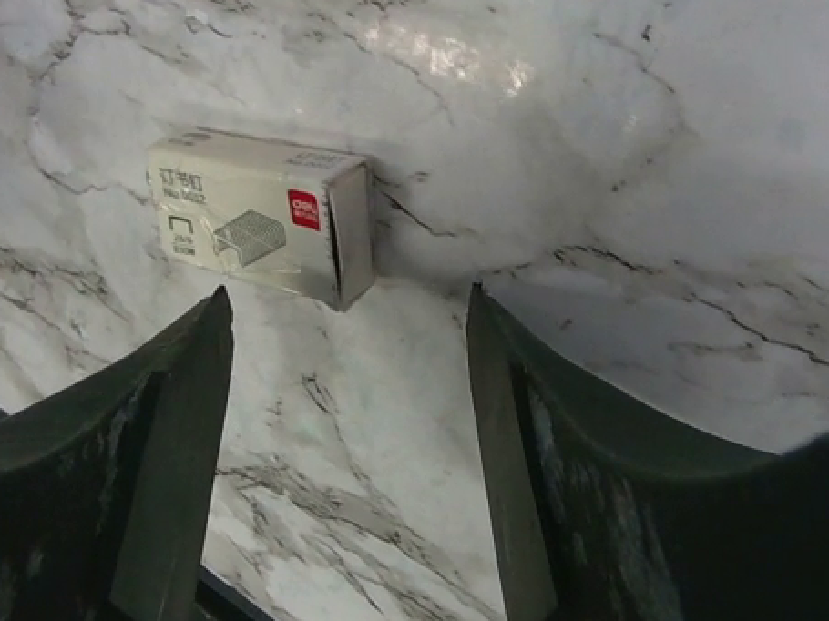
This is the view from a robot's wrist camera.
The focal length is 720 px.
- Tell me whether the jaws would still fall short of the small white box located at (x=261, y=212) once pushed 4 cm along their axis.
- nope
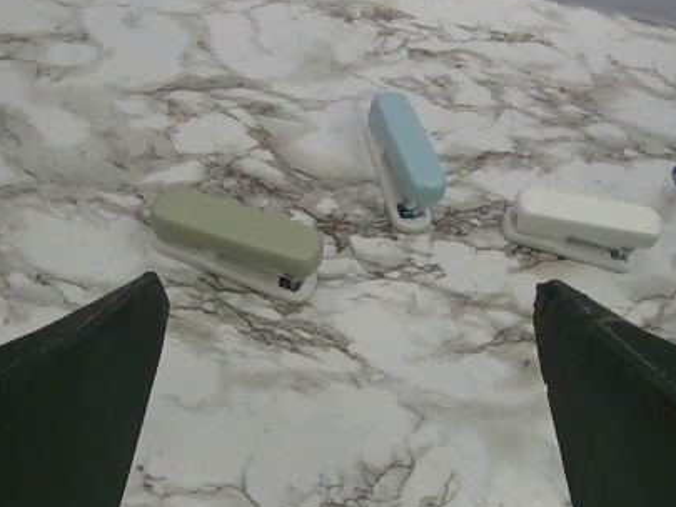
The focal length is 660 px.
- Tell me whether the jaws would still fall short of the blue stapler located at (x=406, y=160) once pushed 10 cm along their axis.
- yep
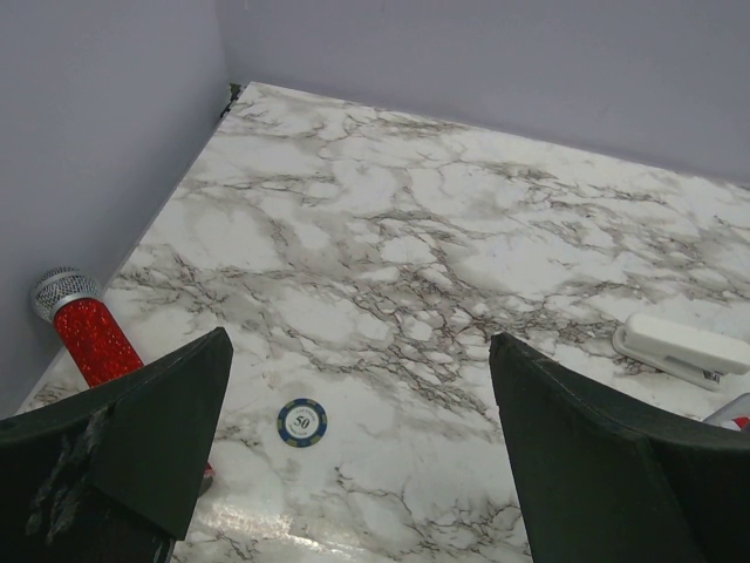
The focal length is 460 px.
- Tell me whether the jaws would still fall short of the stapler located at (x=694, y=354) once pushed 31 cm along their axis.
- nope
